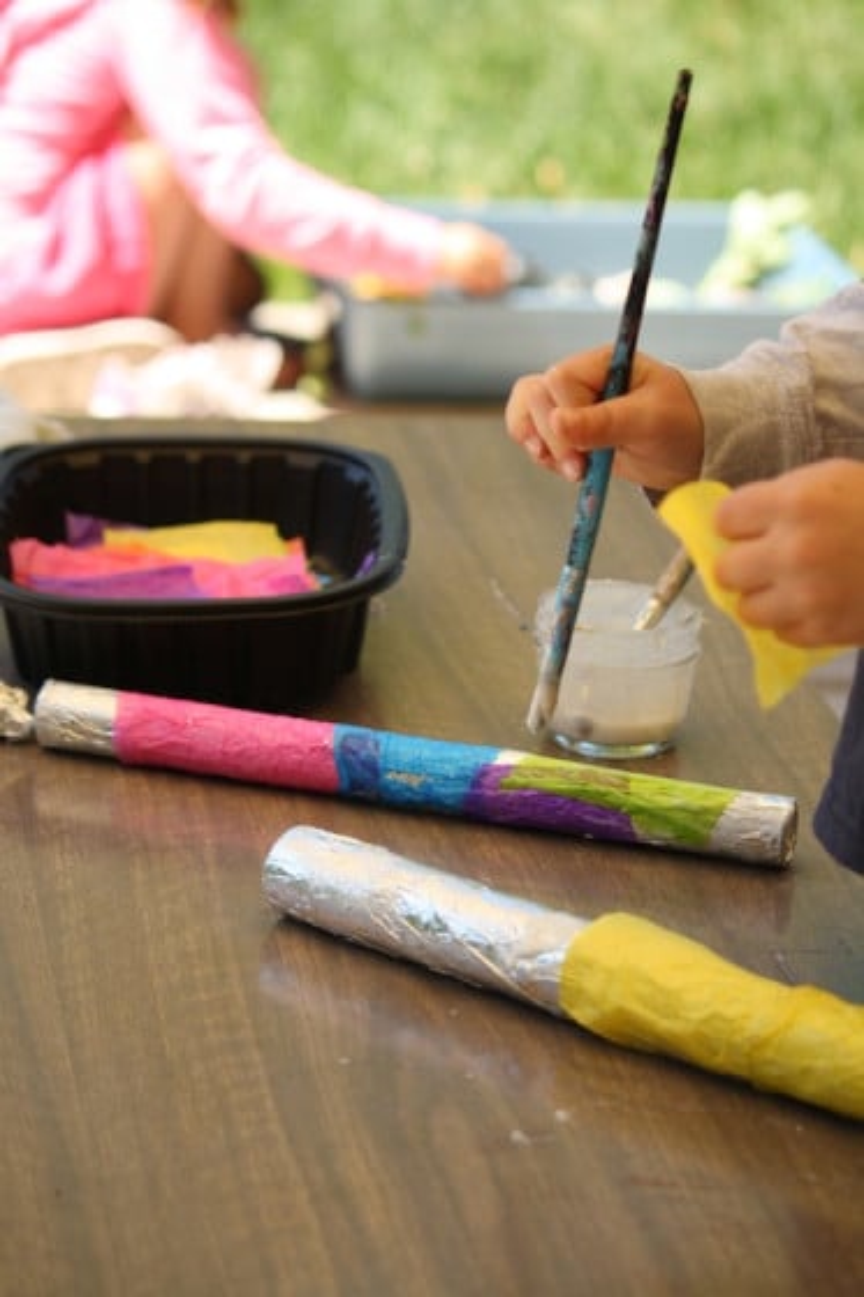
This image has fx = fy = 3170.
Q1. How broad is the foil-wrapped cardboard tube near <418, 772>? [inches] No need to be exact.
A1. 1 inch

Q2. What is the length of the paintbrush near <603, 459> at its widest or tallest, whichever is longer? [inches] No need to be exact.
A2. 9 inches

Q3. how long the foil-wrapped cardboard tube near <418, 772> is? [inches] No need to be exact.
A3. 11 inches

